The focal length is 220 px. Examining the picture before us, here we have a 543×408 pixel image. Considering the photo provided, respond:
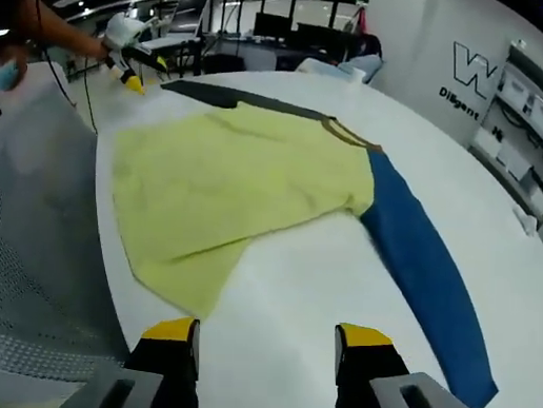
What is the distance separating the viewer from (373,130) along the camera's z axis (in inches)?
18.69

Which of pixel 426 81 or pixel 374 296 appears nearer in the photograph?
pixel 374 296

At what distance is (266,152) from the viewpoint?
31.4cm

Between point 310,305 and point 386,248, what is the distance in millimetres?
110

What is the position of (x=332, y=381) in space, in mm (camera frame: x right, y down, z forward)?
(47, 129, 122)

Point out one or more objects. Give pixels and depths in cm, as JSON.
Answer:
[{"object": "grey sleeve", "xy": [219, 93], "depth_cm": 49.2}, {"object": "blue sleeve", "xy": [430, 274], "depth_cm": 20.2}]

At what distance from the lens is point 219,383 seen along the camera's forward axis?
0.113m

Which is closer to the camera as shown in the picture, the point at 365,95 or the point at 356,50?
the point at 365,95

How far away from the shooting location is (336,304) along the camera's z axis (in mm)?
170

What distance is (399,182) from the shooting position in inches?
12.44

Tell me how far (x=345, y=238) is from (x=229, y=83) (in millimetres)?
551

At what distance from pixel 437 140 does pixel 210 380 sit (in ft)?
2.844

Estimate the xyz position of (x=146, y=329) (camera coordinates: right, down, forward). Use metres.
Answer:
(-0.094, 0.093, 0.129)

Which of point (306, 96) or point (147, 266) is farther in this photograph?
point (306, 96)

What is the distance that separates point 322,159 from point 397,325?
0.242 metres

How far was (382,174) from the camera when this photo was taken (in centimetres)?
32.2

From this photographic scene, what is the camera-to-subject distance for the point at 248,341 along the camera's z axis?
13.9cm

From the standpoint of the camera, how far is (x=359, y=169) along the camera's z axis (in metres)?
0.320
